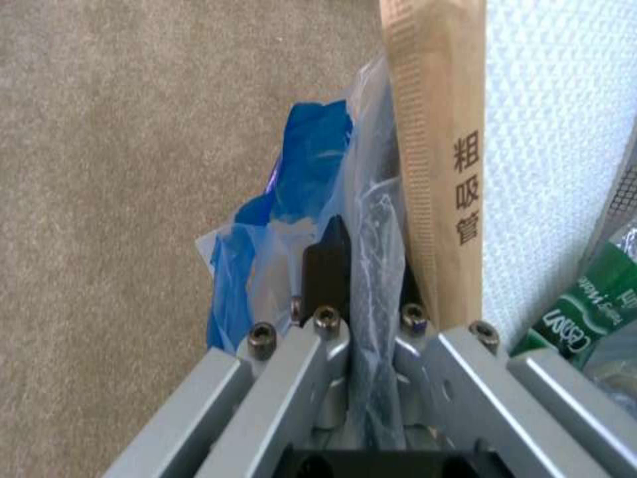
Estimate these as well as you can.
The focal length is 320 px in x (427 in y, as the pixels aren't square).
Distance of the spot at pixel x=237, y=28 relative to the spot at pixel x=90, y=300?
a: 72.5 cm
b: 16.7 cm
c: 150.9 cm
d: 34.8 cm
d
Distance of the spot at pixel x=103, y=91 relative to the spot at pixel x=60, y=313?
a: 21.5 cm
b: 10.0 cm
a
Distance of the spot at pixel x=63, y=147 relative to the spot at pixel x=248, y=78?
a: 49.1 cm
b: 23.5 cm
b
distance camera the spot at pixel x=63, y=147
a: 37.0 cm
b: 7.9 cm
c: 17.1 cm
a
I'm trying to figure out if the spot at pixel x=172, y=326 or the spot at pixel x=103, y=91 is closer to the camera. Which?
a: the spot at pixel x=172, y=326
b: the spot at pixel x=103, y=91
a
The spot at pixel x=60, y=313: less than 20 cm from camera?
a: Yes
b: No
b
